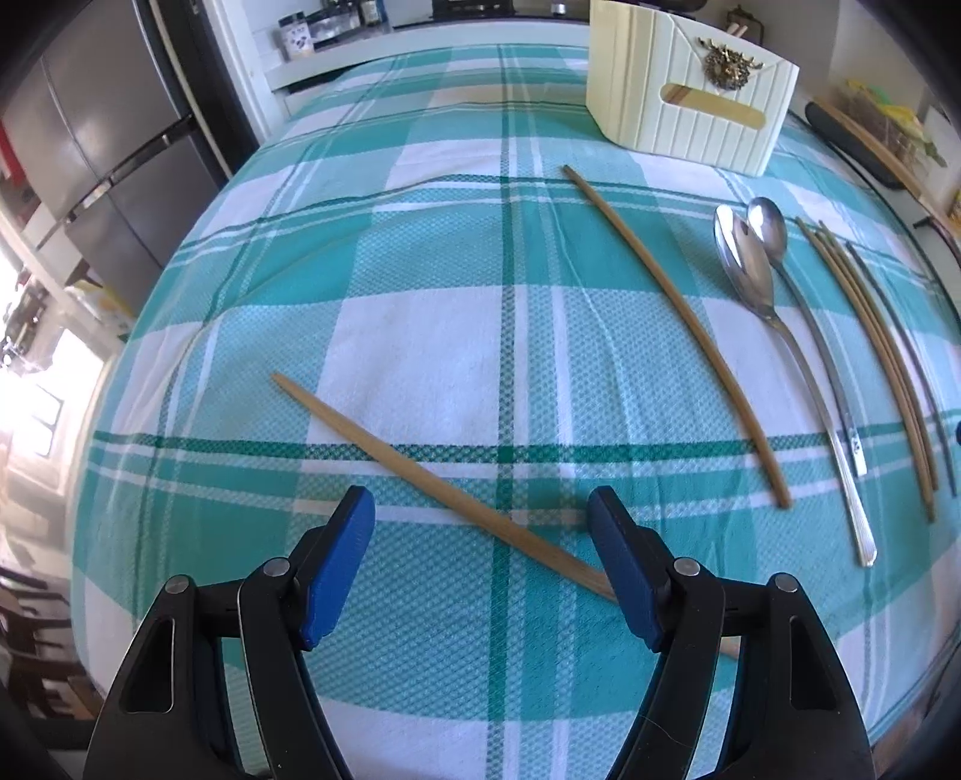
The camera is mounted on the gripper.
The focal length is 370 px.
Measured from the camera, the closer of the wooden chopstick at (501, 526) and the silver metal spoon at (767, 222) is the wooden chopstick.
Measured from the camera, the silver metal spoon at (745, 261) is 15 centimetres away.
